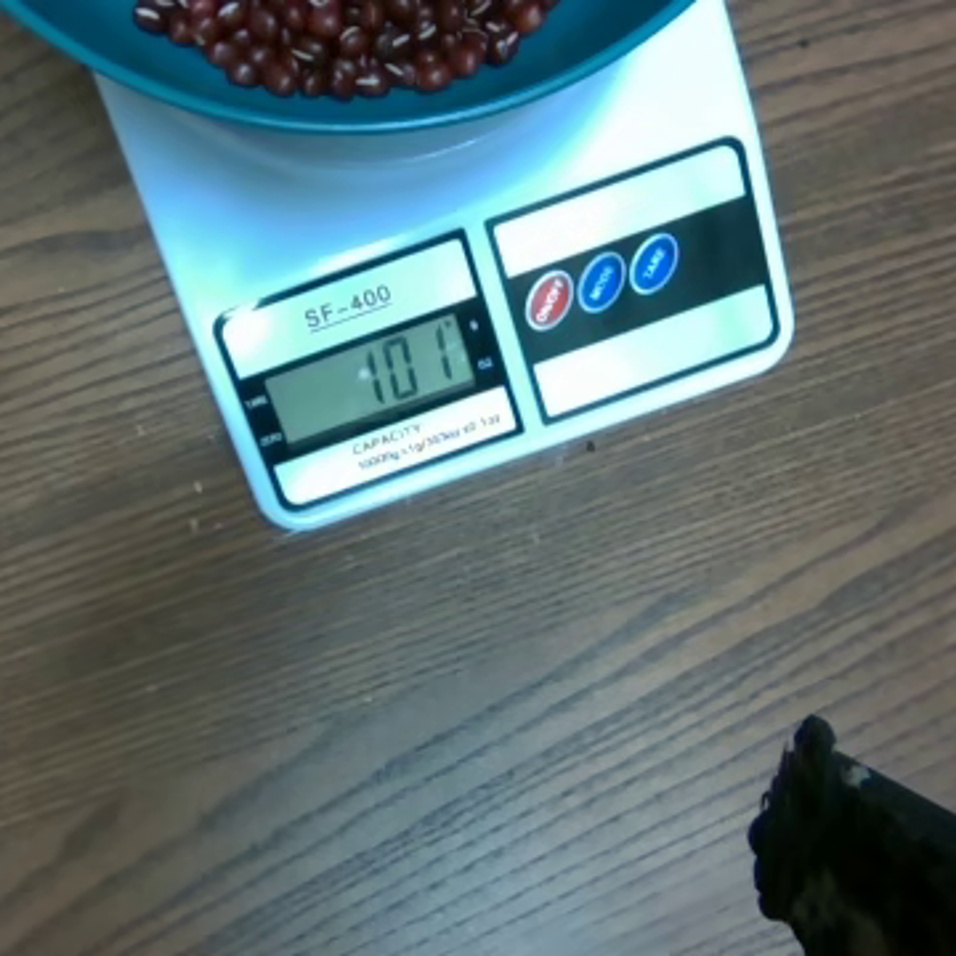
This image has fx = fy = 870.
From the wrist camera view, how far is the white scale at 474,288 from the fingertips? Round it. 15 cm.
